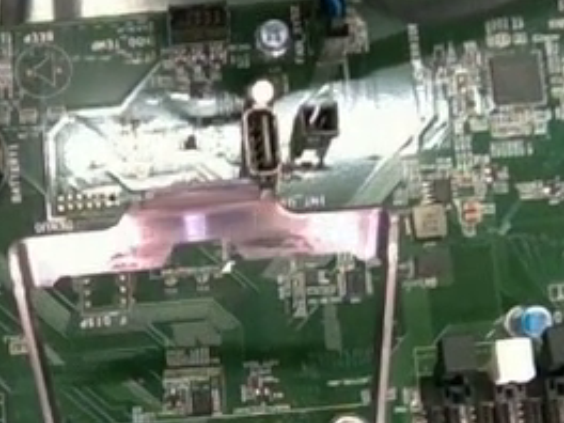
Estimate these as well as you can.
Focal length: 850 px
- Can you tell if pixel column 112, row 69 is more than 30cm away from the camera?
- no
- Can you tell if pixel column 468, row 20 is more than 10cm away from the camera?
- yes
- Can you tell if pixel column 5, row 283 is more than 11cm away from the camera?
- yes
- Can you tell if pixel column 312, row 272 is more than 40cm away from the camera?
- no
- Can you tell if pixel column 302, row 351 is more than 30cm away from the camera?
- no
- Can you tell if pixel column 131, row 402 is more than 40cm away from the camera?
- no
- How far does the camera sit from pixel column 526, row 261 (centimeters)?
- Looks like 18.7cm.
- How far is pixel column 526, row 261 from pixel column 131, row 402 (centimeters)?
- They're about 8.9cm apart.
